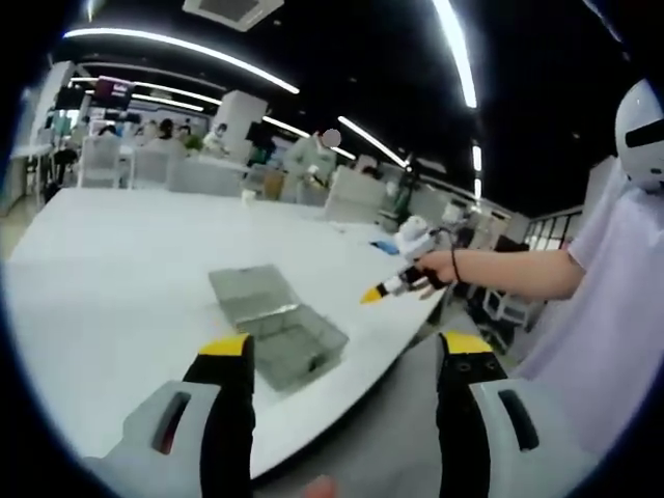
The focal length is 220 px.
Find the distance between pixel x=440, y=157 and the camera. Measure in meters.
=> Pixel x=440, y=157 sits about 4.811 m away.
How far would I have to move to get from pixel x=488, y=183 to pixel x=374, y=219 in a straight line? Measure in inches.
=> Straight line: 186.2 in.
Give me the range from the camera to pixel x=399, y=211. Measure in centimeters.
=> Close to 226.4 cm.
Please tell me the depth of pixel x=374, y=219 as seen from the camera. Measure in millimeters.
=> Looks like 1937 mm.
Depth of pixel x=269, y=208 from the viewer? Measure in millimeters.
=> Roughly 1283 mm from the viewpoint.
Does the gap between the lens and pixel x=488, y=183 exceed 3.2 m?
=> yes
